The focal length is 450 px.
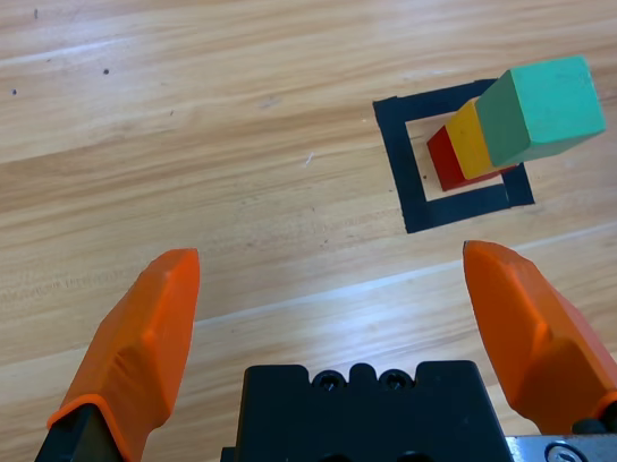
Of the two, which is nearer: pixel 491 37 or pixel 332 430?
pixel 332 430

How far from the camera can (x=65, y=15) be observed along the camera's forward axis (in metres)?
0.333

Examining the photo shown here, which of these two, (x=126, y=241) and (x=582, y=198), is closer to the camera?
(x=126, y=241)

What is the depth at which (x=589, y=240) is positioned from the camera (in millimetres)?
334

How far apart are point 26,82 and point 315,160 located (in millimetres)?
220

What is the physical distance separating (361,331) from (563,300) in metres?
0.218

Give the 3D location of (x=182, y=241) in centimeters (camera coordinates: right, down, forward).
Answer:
(-8.9, 0.8, 31.4)

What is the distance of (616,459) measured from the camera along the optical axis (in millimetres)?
68

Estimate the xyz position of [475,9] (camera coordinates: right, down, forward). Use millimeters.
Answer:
(133, -177, 356)

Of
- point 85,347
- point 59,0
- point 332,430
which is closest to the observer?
point 332,430

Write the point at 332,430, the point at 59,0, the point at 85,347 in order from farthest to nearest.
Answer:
1. the point at 59,0
2. the point at 85,347
3. the point at 332,430

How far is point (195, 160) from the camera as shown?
12.72 inches

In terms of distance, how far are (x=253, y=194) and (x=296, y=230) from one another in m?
0.041

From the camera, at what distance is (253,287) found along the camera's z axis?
31.3 cm

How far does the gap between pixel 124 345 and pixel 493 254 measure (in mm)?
94

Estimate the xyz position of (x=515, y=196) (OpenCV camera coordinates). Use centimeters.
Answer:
(15.5, -2.6, 33.5)

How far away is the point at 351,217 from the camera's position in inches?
12.77

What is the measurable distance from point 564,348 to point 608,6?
0.393 meters

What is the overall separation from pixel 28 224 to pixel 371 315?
9.78 inches

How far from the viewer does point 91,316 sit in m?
0.302

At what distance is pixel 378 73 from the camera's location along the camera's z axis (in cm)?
34.2

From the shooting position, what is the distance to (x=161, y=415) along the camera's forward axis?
0.101 m

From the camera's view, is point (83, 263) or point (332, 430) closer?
point (332, 430)
